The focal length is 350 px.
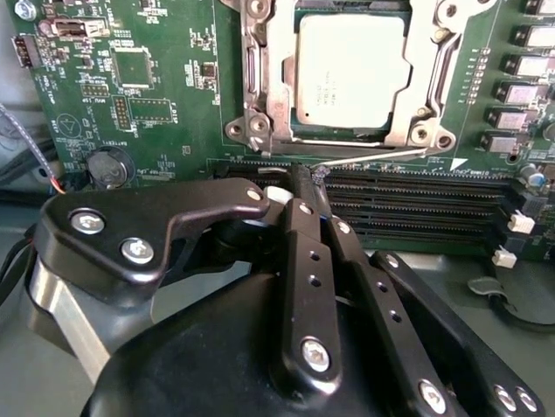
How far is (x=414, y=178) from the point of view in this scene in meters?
0.161

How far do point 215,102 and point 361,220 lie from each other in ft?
0.302

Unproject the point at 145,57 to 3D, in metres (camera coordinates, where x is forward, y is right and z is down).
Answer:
(0.149, -0.057, -0.066)

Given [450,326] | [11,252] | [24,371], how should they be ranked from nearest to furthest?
[450,326]
[24,371]
[11,252]

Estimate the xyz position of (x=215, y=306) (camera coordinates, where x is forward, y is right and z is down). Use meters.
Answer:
(0.073, -0.013, 0.021)

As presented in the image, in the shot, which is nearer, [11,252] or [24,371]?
[24,371]

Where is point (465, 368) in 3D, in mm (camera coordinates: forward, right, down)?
(84, 46, 39)

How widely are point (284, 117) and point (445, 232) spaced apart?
0.333ft

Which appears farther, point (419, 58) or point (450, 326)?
point (419, 58)

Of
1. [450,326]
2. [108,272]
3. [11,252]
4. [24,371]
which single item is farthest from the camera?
[11,252]

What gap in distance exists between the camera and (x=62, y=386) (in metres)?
0.123

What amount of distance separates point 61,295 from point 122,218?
20mm

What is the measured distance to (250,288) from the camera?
83 mm

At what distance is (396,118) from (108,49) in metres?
0.127

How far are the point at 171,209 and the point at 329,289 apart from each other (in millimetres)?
44

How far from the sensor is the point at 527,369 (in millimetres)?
138

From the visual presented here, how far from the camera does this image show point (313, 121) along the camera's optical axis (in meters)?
0.147

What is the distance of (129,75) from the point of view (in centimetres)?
15.3

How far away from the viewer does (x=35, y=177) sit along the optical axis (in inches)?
8.14

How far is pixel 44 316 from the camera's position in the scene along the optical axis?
7.5 centimetres

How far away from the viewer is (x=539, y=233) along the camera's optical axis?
0.567ft

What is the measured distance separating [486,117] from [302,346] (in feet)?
0.440

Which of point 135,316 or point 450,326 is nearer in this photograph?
point 135,316
